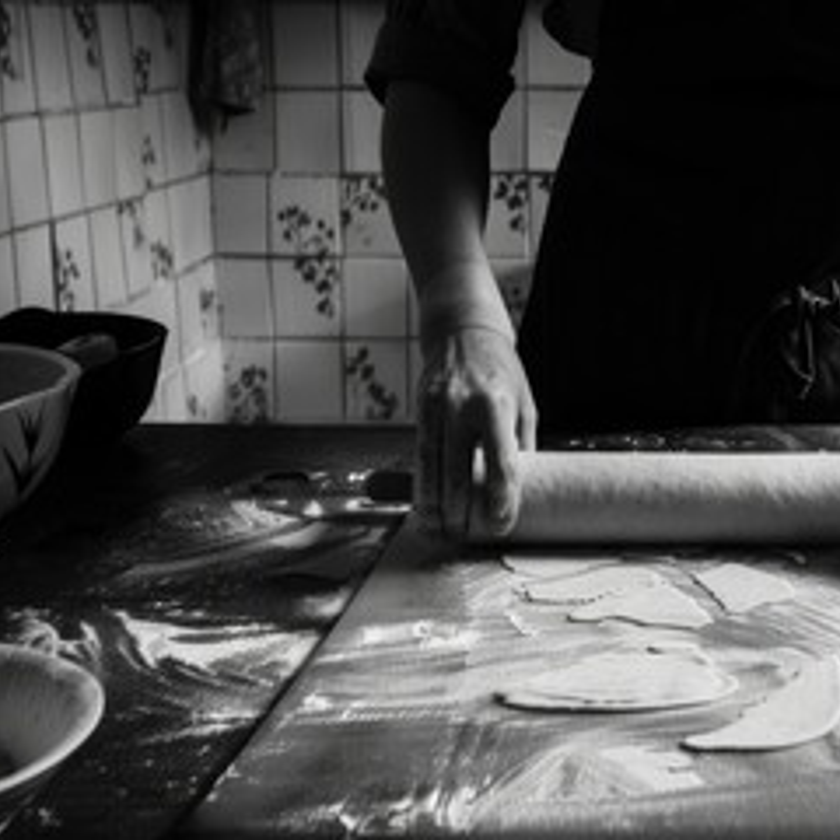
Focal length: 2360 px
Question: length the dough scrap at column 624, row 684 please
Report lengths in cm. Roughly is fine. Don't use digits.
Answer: Twelve centimetres

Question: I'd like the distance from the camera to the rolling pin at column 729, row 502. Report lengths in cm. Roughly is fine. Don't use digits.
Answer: One hundred forty-two centimetres

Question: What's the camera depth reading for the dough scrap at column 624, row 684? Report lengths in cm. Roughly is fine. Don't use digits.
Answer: One hundred twenty-four centimetres

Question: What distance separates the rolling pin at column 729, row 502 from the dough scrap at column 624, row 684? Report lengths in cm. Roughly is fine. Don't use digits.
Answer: Twenty-one centimetres

